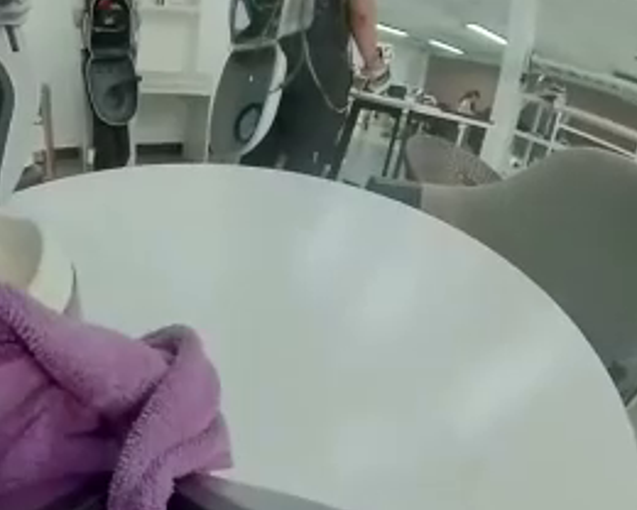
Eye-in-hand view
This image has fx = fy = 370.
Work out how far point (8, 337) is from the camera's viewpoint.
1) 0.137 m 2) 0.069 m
2
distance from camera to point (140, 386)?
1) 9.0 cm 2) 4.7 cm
1
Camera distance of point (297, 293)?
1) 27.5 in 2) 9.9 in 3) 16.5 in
2
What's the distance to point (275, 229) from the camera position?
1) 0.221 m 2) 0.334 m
2
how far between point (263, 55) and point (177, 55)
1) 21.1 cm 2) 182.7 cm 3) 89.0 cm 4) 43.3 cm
2
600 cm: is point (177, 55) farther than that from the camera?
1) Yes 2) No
2
